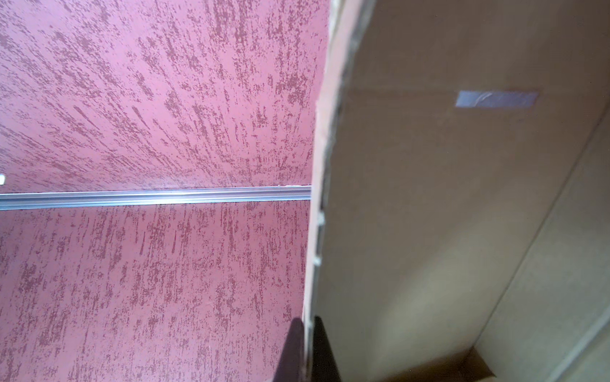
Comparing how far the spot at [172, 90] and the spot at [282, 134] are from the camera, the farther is the spot at [282, 134].
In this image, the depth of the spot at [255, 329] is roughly 67.7 cm.
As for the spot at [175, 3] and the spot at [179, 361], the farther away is the spot at [179, 361].
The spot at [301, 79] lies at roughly 39.3 cm from the camera.
